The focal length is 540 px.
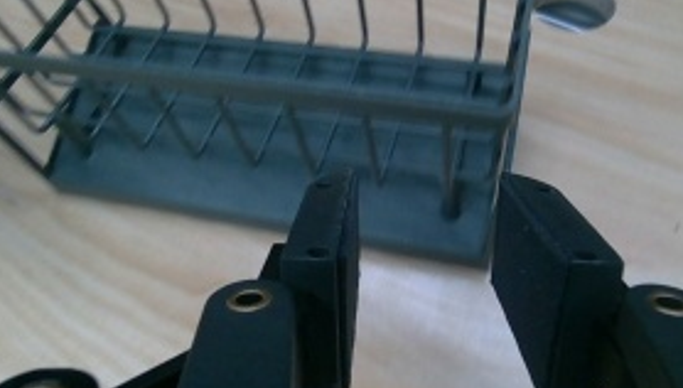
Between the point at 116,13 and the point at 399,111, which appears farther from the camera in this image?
the point at 116,13

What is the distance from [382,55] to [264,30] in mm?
96

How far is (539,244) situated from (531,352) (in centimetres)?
1.8

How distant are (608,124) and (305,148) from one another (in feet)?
0.513

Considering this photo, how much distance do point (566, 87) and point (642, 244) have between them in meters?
0.099

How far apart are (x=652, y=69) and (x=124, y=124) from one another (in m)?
0.277

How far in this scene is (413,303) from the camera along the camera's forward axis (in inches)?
9.07

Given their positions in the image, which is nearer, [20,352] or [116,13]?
[20,352]

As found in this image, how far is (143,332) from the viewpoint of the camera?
0.245 meters

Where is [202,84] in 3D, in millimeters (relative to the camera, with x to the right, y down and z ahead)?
(-52, -41, 206)

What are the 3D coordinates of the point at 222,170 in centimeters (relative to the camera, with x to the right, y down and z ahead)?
(-5.6, -1.1, 26.3)

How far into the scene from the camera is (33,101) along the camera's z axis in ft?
1.132

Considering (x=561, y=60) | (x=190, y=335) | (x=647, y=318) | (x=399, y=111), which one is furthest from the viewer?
(x=561, y=60)

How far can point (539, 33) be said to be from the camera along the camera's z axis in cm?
30.8

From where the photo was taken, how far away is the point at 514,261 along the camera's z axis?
0.285 feet

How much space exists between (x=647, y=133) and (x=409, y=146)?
12.5 cm

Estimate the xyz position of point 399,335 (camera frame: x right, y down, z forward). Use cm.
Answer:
(2.5, 6.0, 22.4)

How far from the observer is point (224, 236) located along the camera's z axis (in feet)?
0.872

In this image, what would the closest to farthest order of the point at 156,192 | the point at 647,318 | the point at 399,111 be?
the point at 647,318 → the point at 399,111 → the point at 156,192

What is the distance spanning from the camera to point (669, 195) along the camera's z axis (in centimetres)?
23.8

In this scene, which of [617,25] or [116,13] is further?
[116,13]

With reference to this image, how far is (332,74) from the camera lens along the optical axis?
26.4cm

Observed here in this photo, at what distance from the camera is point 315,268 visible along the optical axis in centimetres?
7.5
